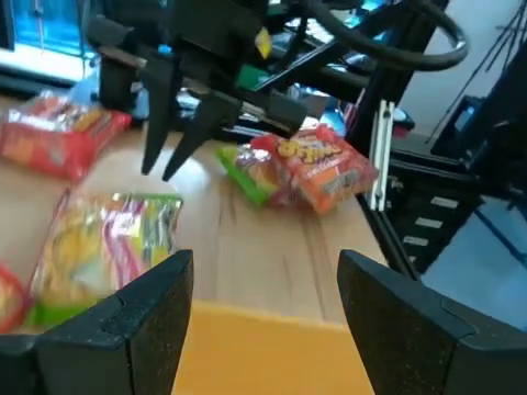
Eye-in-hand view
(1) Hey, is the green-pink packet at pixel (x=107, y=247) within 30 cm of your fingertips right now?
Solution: Yes
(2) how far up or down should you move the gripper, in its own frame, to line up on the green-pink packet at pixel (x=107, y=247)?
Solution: Down 6.7 cm
